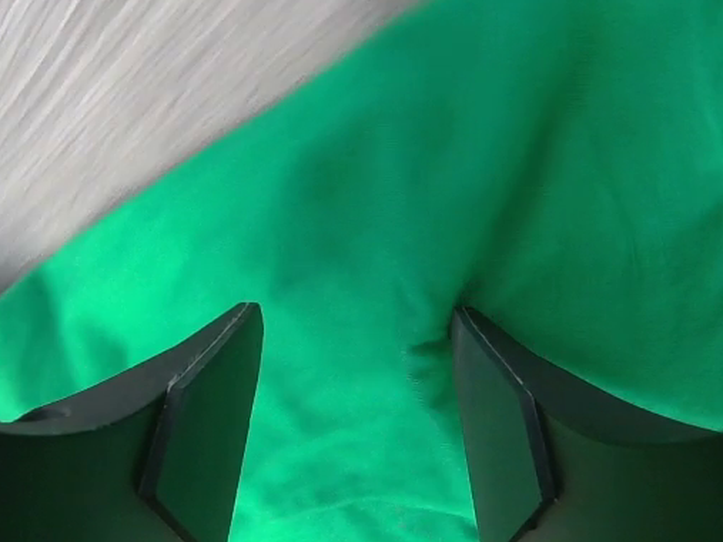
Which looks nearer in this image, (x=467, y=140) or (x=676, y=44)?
(x=676, y=44)

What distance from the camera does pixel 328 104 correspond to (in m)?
0.141

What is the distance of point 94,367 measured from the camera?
22.2cm

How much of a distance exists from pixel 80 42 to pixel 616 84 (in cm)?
15.4

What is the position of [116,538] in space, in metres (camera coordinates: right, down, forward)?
(-0.030, 0.033, 0.069)

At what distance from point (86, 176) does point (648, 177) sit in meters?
0.175

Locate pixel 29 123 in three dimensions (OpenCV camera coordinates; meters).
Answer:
(-0.117, -0.052, 0.194)

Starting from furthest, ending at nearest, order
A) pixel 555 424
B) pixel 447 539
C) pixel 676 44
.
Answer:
pixel 447 539, pixel 676 44, pixel 555 424

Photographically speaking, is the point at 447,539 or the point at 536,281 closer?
the point at 536,281

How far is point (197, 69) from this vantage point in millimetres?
156

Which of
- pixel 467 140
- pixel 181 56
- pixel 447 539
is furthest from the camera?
pixel 447 539

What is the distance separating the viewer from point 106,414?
0.076 metres

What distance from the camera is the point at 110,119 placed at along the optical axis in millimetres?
177

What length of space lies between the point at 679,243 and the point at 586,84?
41 mm

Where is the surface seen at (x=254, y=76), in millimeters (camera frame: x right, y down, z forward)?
(-29, -53, 149)

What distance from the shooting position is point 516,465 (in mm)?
90

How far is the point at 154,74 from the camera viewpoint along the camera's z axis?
0.163 meters

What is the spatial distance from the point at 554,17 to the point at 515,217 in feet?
0.149

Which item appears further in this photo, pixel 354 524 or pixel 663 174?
pixel 354 524

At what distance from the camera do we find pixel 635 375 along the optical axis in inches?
5.51

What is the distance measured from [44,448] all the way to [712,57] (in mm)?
129

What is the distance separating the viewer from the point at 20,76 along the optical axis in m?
0.187

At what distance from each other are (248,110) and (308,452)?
10.9 centimetres
